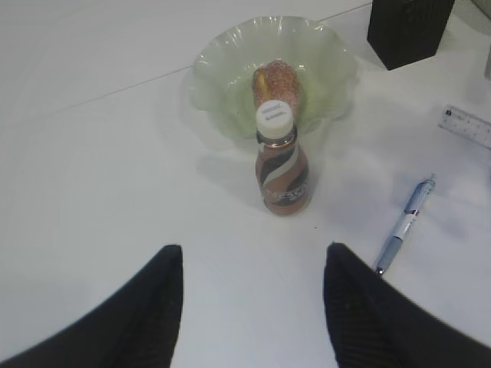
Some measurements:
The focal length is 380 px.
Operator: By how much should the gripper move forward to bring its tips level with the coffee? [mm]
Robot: 234 mm
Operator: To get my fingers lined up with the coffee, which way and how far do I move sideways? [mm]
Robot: right 31 mm
